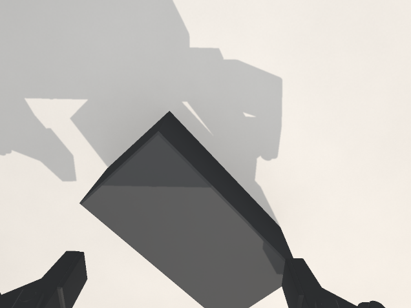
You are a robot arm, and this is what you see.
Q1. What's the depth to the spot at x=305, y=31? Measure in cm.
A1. 12.5cm

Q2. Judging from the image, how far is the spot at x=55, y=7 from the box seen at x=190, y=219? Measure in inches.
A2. 4.1in

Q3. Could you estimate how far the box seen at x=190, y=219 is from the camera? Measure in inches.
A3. 4.5in

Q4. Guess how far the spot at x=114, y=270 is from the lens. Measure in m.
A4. 0.169m

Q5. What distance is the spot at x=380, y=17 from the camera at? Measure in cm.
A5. 12.3cm

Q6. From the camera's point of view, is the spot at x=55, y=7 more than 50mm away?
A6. yes

